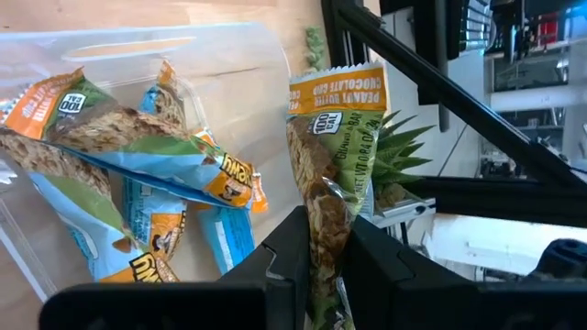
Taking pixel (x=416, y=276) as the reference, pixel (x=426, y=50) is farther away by 0.534 m.
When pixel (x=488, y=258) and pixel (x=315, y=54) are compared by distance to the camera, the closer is pixel (x=315, y=54).
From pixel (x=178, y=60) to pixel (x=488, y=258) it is 4.064 m.
